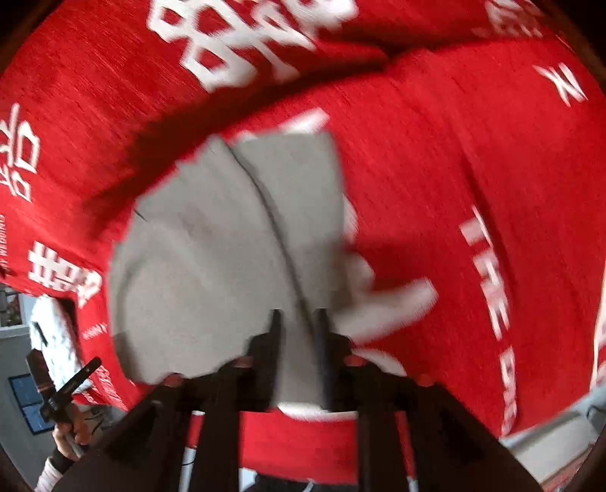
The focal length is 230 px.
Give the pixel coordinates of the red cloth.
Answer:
[474, 189]

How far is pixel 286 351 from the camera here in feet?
0.617

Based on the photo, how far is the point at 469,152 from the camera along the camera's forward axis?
0.142 m

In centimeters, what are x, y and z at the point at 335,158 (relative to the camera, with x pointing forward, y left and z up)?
(18.8, -3.2, 8.8)

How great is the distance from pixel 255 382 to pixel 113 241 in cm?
50.2

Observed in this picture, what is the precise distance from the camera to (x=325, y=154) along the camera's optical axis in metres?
0.184

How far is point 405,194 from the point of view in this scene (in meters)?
0.166

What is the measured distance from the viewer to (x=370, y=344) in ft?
0.556

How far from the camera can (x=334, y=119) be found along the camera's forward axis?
0.610 feet

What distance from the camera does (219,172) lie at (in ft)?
0.753

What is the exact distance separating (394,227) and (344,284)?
0.195 ft

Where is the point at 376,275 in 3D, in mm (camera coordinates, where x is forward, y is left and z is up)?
(173, -60, -13)

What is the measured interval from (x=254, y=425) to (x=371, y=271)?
0.210 meters

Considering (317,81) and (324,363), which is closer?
(324,363)

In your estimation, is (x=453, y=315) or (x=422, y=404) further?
(x=453, y=315)

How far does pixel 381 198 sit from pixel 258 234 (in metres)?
0.109

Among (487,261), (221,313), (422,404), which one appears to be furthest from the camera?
(221,313)

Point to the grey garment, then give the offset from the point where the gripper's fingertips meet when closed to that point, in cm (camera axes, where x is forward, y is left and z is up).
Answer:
[212, 265], offset (9.5, 8.8, 3.0)

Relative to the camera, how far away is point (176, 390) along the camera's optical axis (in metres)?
0.061
